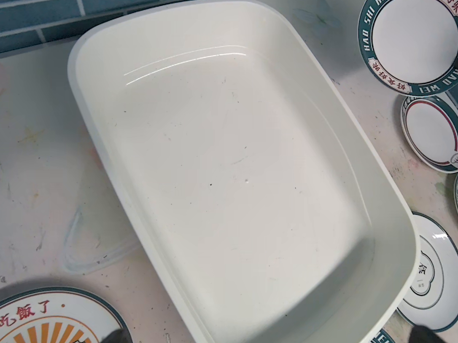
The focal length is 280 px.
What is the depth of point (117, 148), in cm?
37.5
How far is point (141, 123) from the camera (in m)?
0.396
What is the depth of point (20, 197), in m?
0.339
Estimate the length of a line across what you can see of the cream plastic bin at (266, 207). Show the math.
Actual size ≈ 32.3 cm
Edge pixels: (143, 244), (356, 122)
Size in pixels = √((356 − 143)² + (244 − 122)²) = 245 px
